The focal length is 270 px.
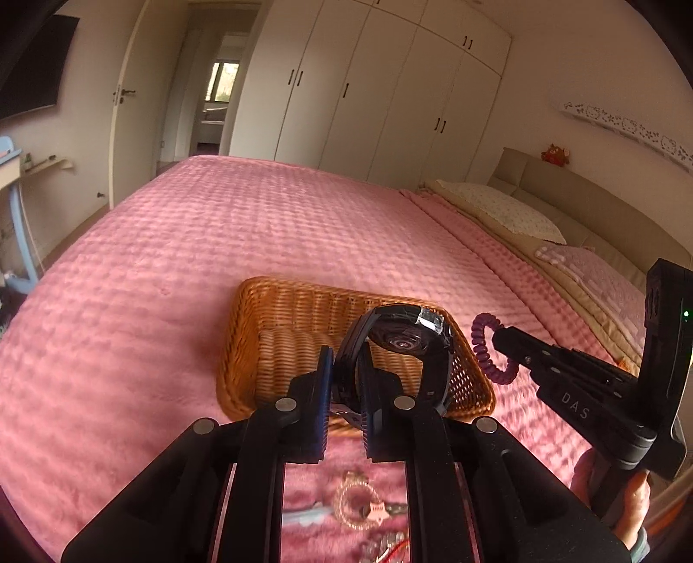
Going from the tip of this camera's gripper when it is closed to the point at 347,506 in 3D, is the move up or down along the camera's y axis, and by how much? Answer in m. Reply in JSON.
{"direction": "down", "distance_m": 0.158}

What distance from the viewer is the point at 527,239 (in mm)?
899

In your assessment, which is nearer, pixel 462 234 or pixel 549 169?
pixel 462 234

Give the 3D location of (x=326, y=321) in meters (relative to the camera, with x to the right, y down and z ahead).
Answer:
(-0.026, 0.046, 0.346)

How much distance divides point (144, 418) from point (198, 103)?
4.005 m

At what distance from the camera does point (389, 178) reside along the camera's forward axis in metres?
2.105

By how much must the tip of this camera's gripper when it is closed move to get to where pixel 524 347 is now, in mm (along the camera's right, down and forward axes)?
(125, 8, 22)

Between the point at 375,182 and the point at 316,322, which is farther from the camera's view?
the point at 375,182

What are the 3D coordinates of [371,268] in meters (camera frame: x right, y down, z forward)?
(0.051, -0.036, 0.540)

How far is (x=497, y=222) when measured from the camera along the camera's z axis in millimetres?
1035

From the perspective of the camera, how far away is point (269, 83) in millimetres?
1423

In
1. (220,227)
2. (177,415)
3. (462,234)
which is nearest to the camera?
(177,415)

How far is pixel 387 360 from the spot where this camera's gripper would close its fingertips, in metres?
0.220

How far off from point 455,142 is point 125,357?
2.556m

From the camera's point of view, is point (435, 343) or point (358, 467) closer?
point (435, 343)

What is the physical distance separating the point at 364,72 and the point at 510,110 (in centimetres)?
130.4

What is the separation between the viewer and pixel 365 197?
3.397 feet

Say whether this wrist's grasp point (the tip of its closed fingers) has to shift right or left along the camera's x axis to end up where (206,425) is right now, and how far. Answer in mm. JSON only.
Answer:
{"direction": "left", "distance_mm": 42}

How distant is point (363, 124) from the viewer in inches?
70.16

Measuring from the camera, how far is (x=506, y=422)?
0.970 feet

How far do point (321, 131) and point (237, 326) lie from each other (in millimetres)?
1930

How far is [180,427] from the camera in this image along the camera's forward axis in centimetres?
18.5

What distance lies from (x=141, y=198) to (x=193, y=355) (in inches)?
21.78

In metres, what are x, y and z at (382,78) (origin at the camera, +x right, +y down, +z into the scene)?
(0.276, -1.588, 1.567)

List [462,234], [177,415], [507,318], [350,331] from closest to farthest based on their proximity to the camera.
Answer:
[350,331] → [177,415] → [507,318] → [462,234]

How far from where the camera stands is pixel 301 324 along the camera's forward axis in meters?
0.339

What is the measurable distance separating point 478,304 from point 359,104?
5.952 feet
